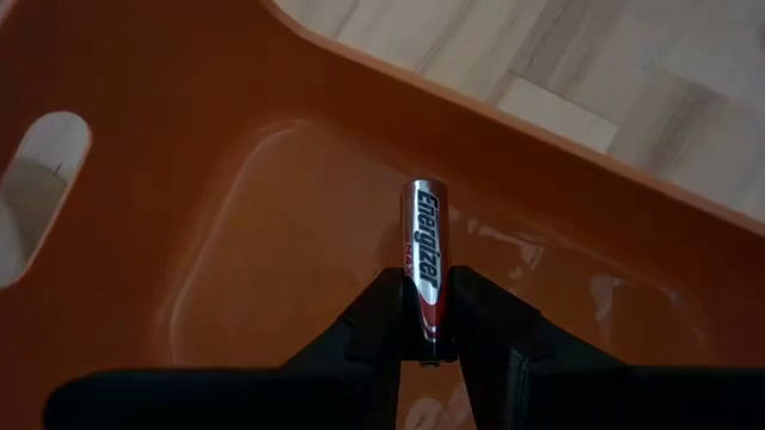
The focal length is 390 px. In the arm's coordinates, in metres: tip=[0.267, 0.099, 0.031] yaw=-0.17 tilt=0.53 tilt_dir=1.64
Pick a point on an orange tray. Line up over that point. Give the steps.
Orange tray: at (238, 179)
Spot straight below the gripper: (420, 286)
Gap right in the image ~ -0.075 m
Gap up in the image ~ 0.043 m
Image right, in the arm's axes = (cos(yaw), sin(yaw)) = (cos(-0.17), sin(-0.17)) = (0.986, -0.169)
Image up, in the arm's axes = (-sin(yaw), cos(yaw)) = (0.169, 0.986)
Move = gap right * image right + gap up * image up = -0.075 * (0.986, -0.169) + 0.043 * (0.169, 0.986) = (-0.067, 0.055) m
Goal = tip + move = (0.267, 0.099) + (-0.067, 0.055) = (0.200, 0.154) m
Length of the move = sqrt((-0.067)**2 + 0.055**2) = 0.087 m
Lined up before the move (within 0.02 m)? 0.087 >= 0.02, so no
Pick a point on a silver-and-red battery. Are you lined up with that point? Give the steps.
Silver-and-red battery: at (424, 227)
Spot straight below the gripper: (420, 286)
Gap right in the image ~ 0.001 m
Gap up in the image ~ 0.015 m
Image right, in the arm's axes = (cos(yaw), sin(yaw)) = (cos(-0.17), sin(-0.17)) = (0.986, -0.169)
Image up, in the arm's axes = (-sin(yaw), cos(yaw)) = (0.169, 0.986)
Move = gap right * image right + gap up * image up = 0.001 * (0.986, -0.169) + 0.015 * (0.169, 0.986) = (0.004, 0.015) m
Goal = tip + move = (0.267, 0.099) + (0.004, 0.015) = (0.271, 0.114) m
Length of the move = sqrt(0.004**2 + 0.015**2) = 0.016 m
Lined up (within 0.02 m)? 0.016 < 0.02, so yes
